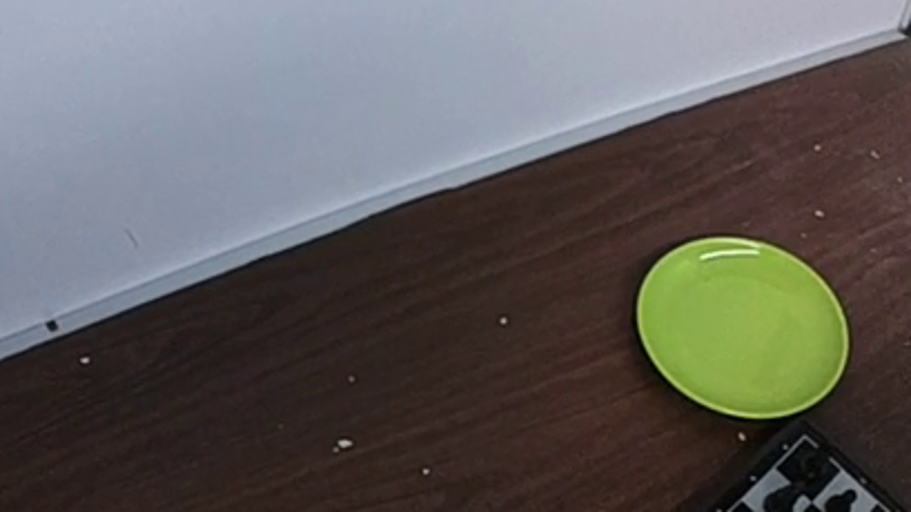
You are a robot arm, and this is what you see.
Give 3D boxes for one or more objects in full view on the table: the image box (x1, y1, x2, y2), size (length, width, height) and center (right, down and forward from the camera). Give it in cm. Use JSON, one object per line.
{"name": "green plate", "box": [637, 238, 849, 421], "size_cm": [14.3, 13.8, 1.6], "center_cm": [19.9, 4.8, 48.9]}

